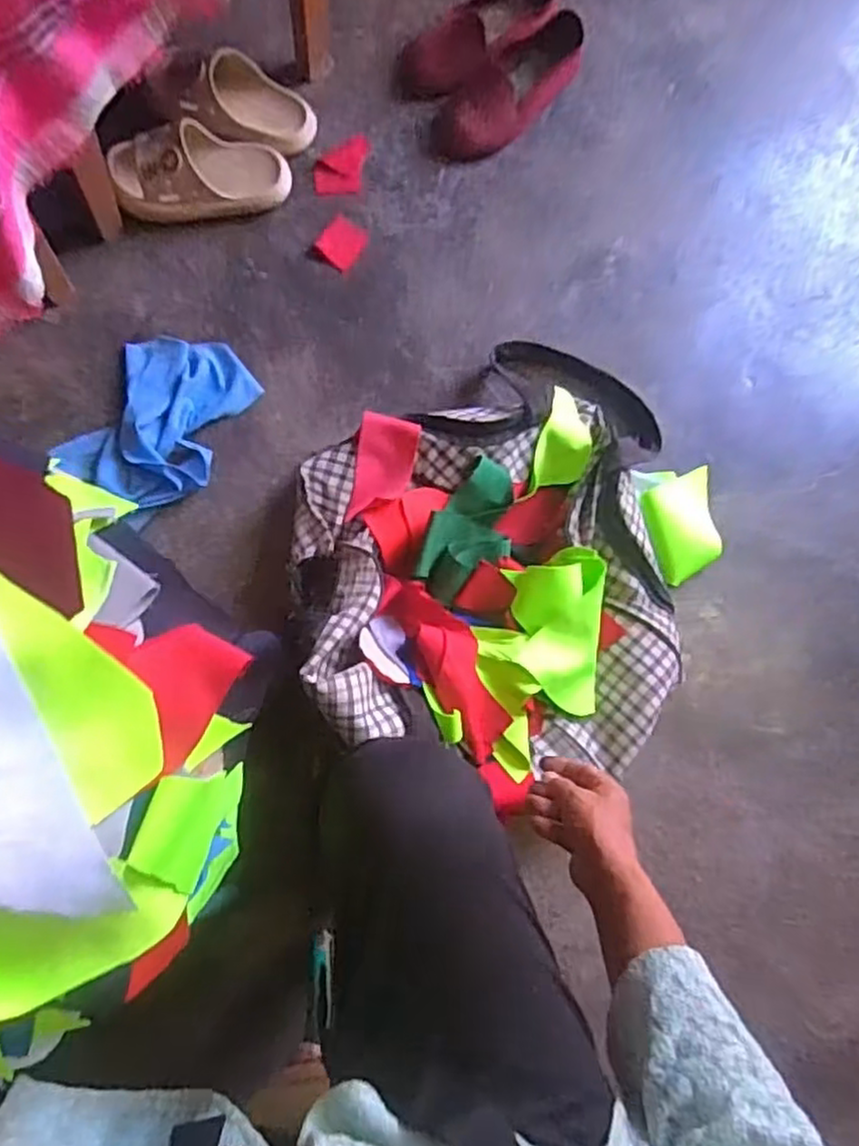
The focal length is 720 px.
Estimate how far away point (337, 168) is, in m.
0.887
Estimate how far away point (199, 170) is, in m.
0.823
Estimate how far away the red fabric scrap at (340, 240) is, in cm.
87.7
